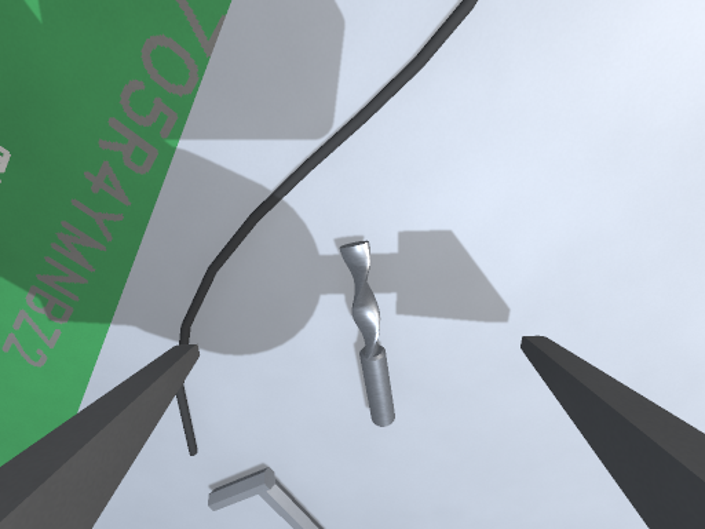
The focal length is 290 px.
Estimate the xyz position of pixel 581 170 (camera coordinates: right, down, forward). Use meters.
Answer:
(0.070, -0.029, 0.090)

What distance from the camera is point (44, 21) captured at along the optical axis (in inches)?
3.09

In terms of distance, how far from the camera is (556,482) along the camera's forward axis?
139 mm

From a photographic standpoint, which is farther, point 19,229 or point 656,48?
point 19,229

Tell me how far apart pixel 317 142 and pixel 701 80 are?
0.108 metres

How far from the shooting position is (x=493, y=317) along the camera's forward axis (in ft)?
0.355

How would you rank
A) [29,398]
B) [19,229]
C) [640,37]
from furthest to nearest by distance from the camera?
[29,398] > [19,229] > [640,37]

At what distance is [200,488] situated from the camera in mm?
144

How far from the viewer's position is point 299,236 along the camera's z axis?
9.8cm

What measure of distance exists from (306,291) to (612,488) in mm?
174

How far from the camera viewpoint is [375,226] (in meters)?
0.097

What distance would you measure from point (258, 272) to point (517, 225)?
0.088 metres

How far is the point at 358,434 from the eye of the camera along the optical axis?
130mm

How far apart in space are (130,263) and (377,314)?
0.289ft

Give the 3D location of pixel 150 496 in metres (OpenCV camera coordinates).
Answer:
(-0.100, 0.115, 0.146)

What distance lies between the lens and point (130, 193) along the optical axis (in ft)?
0.309

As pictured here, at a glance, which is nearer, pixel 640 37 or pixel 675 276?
pixel 640 37

